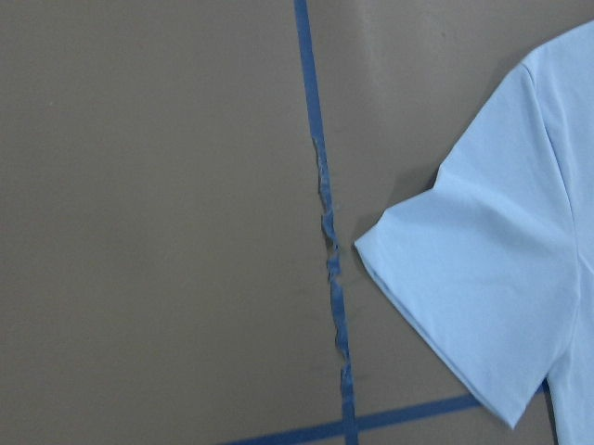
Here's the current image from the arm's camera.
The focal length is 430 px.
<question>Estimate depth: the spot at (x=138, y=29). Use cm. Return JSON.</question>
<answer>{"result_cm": 30.9}</answer>
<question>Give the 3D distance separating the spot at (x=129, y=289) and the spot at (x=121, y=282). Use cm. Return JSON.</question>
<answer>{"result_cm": 0.7}</answer>
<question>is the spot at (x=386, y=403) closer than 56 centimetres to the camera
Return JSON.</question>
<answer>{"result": true}</answer>
